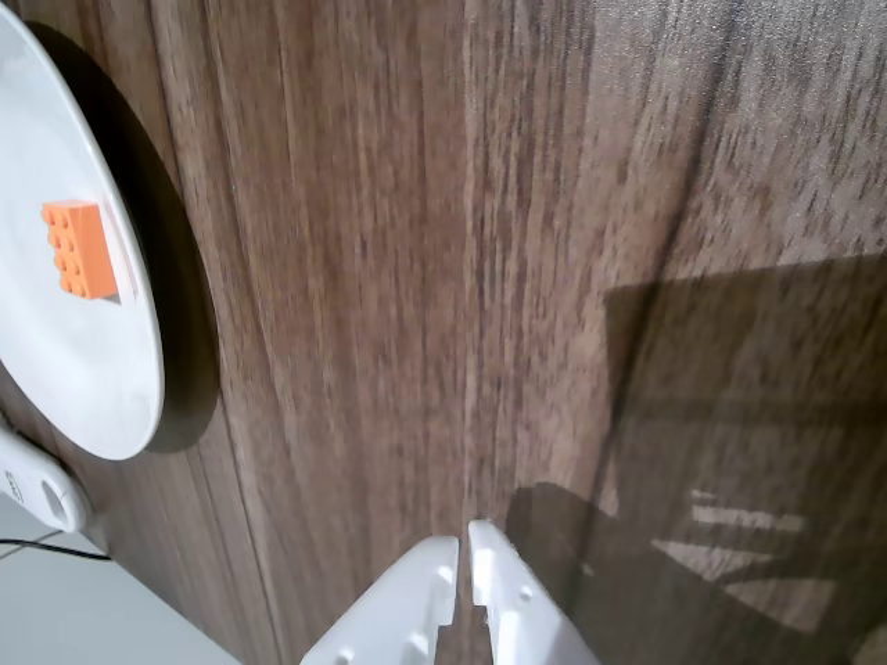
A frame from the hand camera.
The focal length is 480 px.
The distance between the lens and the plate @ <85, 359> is 20.0 cm.
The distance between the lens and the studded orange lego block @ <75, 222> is 15.2 cm.
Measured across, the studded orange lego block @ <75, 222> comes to 1.6 cm.
